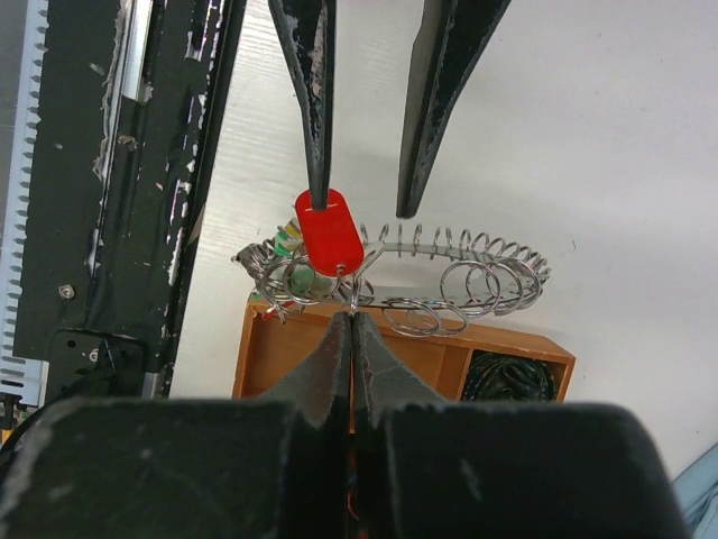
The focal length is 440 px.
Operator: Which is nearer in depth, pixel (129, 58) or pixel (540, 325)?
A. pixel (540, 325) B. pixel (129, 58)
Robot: B. pixel (129, 58)
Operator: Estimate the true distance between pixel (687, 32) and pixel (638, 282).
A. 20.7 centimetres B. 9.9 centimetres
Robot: A. 20.7 centimetres
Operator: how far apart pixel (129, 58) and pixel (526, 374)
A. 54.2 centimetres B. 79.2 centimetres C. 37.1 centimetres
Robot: C. 37.1 centimetres
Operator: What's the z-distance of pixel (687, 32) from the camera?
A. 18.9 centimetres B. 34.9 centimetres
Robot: B. 34.9 centimetres
